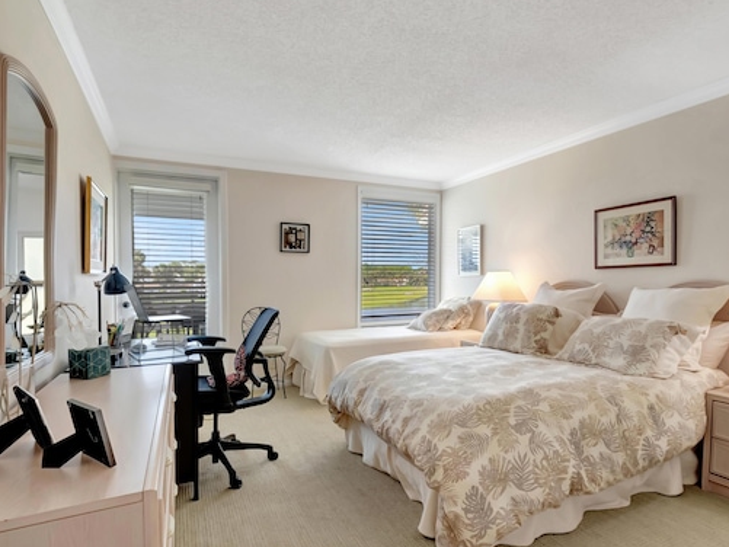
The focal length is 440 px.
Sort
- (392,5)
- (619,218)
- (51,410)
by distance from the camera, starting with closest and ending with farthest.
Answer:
1. (51,410)
2. (392,5)
3. (619,218)

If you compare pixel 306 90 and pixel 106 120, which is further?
pixel 106 120

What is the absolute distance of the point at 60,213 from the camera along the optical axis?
7.44 feet

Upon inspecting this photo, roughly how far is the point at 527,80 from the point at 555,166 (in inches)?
61.9

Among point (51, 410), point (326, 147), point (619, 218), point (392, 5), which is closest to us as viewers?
point (51, 410)

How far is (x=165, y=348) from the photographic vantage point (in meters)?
2.95

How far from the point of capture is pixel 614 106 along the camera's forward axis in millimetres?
3236

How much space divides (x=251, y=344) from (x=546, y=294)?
8.57ft

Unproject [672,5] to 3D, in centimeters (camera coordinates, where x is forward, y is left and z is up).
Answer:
(198, -147, 128)

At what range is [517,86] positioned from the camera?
2908 millimetres

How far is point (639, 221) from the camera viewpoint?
3.36 metres

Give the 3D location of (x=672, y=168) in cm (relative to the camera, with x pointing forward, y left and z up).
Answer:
(313, -231, 79)

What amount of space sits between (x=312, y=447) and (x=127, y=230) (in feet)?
9.88

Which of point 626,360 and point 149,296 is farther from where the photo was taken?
point 149,296

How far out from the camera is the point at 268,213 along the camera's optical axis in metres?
5.09

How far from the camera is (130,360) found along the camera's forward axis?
253 cm

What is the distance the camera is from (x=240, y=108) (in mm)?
3411

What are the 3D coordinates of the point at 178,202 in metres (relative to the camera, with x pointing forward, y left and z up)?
(4.90, 2.01, 0.77)

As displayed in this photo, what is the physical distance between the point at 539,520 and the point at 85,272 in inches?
116

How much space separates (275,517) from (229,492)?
17.1 inches

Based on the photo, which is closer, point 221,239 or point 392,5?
point 392,5

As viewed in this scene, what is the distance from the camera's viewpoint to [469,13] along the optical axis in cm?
211

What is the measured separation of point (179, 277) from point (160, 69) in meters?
2.56
